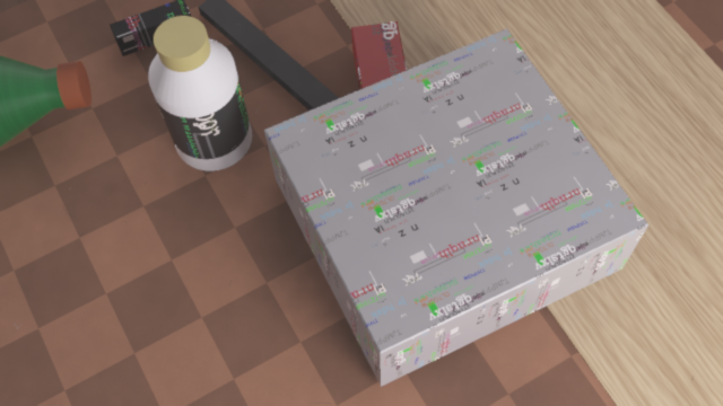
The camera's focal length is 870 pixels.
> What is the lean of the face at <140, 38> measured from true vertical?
approximately 0 degrees
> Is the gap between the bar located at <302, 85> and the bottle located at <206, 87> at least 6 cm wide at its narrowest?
no
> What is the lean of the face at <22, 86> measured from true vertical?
approximately 55 degrees
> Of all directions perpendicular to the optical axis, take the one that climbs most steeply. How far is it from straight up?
approximately 62 degrees
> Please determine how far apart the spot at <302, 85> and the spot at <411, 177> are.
approximately 14 cm
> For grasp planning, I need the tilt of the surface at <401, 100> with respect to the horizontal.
approximately 0 degrees
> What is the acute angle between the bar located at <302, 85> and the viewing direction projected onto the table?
approximately 41 degrees
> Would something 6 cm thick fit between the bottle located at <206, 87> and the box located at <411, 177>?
no
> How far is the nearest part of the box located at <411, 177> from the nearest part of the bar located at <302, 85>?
approximately 2 cm
